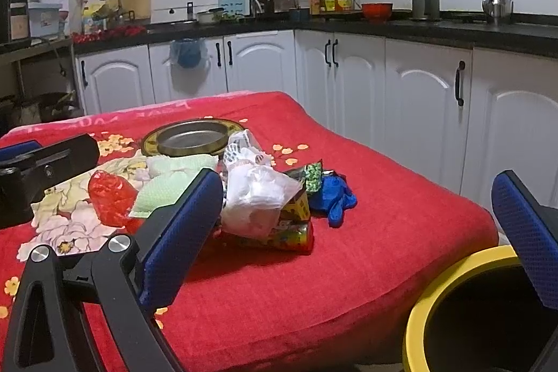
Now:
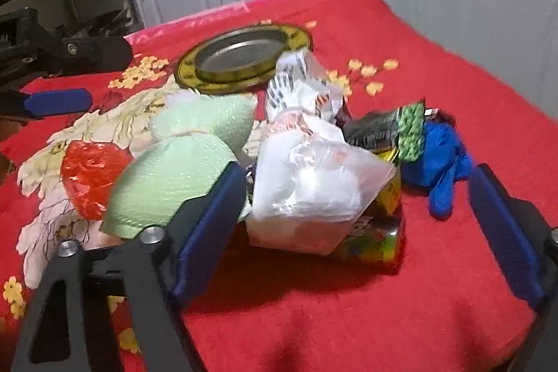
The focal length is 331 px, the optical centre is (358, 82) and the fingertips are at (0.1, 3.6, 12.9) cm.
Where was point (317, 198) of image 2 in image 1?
[261, 194]
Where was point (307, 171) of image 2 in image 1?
[255, 182]
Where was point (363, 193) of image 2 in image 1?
[285, 195]
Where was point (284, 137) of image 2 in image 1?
[242, 167]
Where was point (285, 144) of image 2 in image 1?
[244, 169]
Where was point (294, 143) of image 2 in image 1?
[249, 168]
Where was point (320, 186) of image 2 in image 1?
[263, 189]
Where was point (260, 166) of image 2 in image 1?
[230, 178]
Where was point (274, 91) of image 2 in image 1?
[229, 152]
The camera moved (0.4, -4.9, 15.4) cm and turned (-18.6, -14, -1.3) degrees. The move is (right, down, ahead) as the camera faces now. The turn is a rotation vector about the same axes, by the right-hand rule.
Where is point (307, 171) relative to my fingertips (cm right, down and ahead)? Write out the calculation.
Match in image 1: (255, 182)
Lens distortion: too large to triangulate
Depth: about 14.8 cm
Right of the camera: about -2.4 cm
Down from the camera: about 4.2 cm
From the fingertips = (right, down, depth) - fingertips = (-2.4, 4.2, 14.8) - (0.1, 3.6, 12.9) = (-2.5, 0.6, 1.9) cm
Between the fingers? no
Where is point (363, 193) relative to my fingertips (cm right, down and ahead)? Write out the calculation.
Match in image 1: (285, 195)
Lens distortion: small
With the camera's turn undone = (285, 195) rotated by (18.6, 14, 1.3) degrees = (368, 81)
Parallax in y = 81 - 193 = -112 px
Pixels from centre = 81 - 82 = -1 px
Depth = (focal length * move down - pixels from centre * move ahead) / parallax = (331 * (-4.9) - (-1) * 15.4) / (-112) = (-1621.9 - (-15.4)) / (-112) = -1606.5 / (-112) = 14.3 cm
Right of the camera: about 0.2 cm
Down from the camera: about 5.0 cm
From the fingertips = (right, down, depth) - fingertips = (0.2, 5.0, 14.3) - (0.1, 3.6, 12.9) = (0.1, 1.4, 1.4) cm
Between the fingers? maybe
